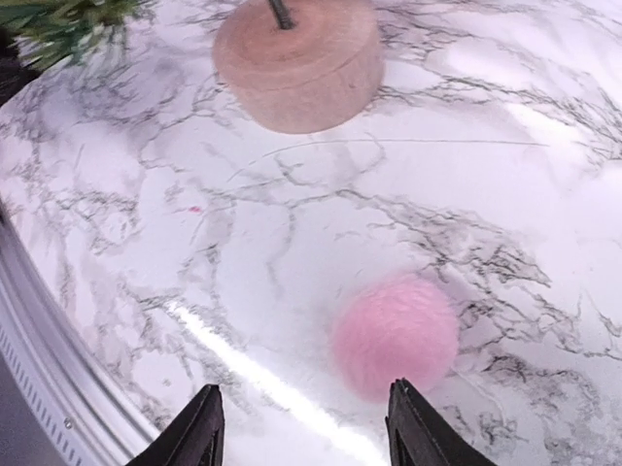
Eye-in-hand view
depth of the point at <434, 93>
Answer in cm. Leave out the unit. 19.5
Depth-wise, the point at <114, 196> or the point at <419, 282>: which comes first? point at <419, 282>
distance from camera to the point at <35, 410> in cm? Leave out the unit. 22.8
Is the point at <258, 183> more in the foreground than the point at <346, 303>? no
